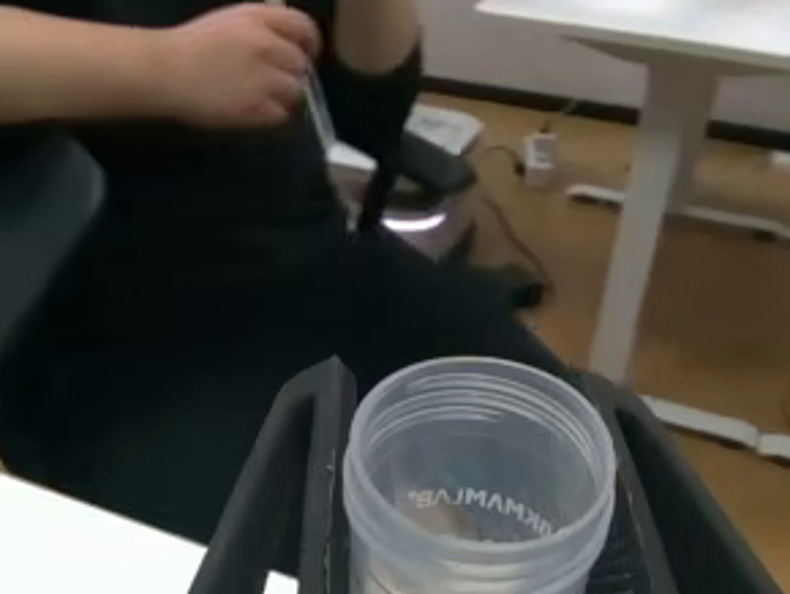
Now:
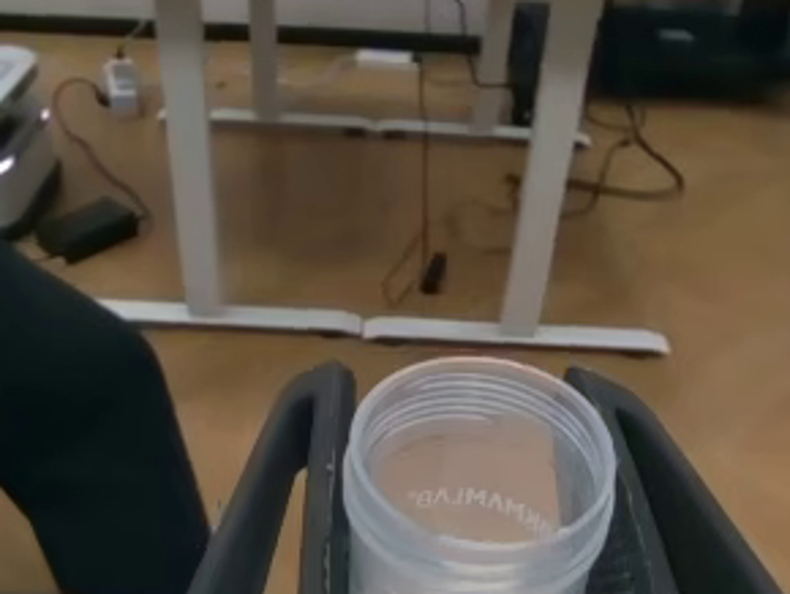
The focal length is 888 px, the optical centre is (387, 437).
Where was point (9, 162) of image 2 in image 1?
[440, 217]
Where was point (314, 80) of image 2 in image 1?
[723, 176]
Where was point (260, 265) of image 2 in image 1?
[654, 356]
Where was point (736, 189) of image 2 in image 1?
out of view
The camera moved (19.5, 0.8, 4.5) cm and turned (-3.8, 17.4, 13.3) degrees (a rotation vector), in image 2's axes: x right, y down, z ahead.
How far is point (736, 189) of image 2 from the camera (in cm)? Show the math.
In image 1: out of view, so can't triangulate
Depth by eye ≈ 226.3 cm
